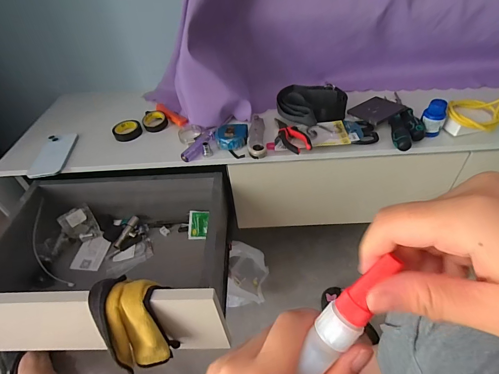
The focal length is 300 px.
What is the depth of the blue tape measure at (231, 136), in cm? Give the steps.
Edge pixels: (214, 136), (247, 136)
True span across the line of sight ~ 7.2 cm
Span in the image = 247 - 214 = 33 px
Depth = focal length * true span / span in the image = 300 * 7.2 / 33 = 65.5 cm
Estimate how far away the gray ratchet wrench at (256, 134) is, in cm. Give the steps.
Edge pixels: (254, 114), (258, 158)
True span across the line of sight ~ 9.7 cm
Span in the image = sqrt((258 - 254)**2 + (158 - 114)**2) = 44 px
Depth = focal length * true span / span in the image = 300 * 9.7 / 44 = 66.1 cm
